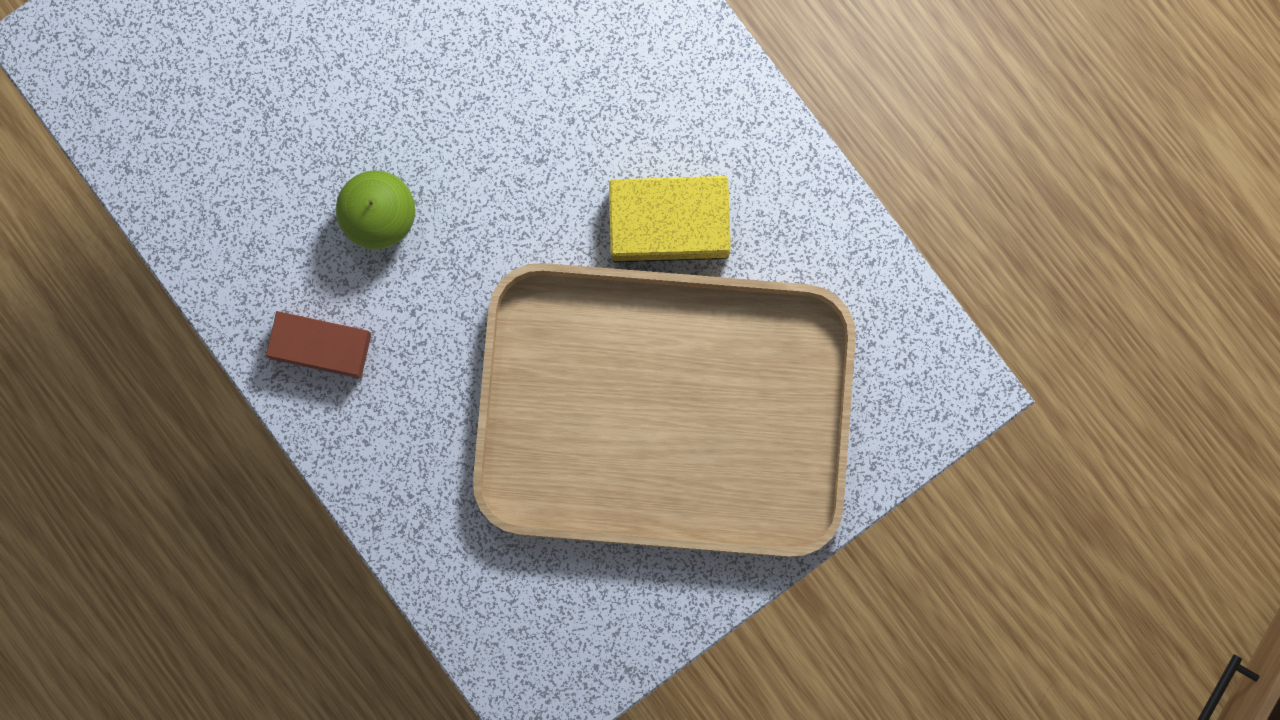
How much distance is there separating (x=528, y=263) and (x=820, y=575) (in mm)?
825

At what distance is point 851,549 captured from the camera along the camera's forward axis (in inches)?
106.56

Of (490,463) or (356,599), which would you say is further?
(356,599)

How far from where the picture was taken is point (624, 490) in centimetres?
198.0

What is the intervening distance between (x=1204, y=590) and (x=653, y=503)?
96.6 centimetres

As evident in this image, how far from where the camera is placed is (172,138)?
2.02 meters

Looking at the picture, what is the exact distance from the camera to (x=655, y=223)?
6.469ft

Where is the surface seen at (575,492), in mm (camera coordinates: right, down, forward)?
(-53, 110, 1979)

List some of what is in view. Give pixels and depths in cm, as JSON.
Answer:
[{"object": "block", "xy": [318, 344], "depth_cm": 197.1}, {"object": "sponge", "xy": [669, 219], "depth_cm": 197.2}]

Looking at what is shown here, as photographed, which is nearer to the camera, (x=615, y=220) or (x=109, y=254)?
(x=615, y=220)

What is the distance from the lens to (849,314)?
1972mm

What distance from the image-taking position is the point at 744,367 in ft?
6.53

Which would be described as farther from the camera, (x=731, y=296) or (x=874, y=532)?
(x=874, y=532)

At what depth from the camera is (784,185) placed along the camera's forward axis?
2.01m

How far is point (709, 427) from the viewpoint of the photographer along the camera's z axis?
78.17 inches

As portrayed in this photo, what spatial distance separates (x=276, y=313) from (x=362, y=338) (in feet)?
0.24

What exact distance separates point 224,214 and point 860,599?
993 mm

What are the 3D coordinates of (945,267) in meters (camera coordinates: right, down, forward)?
(0.350, -0.106, 2.744)
